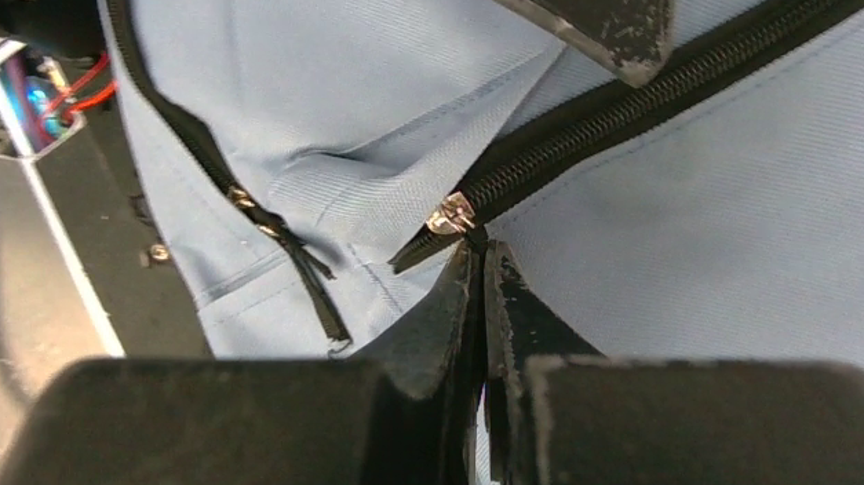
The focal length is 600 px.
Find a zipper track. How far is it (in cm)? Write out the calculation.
Position in the image: (722, 51)
Edge pixels: (700, 38), (727, 86)
Span in pixels = sqrt((727 - 700)^2 + (86 - 38)^2) = 55 px
Real span ≈ 1.6 cm
Depth = focal length * real span / span in pixels = 600 * 1.6 / 55 = 17.5 cm
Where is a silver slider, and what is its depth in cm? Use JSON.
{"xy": [452, 212], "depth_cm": 18.7}
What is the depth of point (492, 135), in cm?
17.7
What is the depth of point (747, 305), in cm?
18.5
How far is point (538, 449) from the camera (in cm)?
3.3
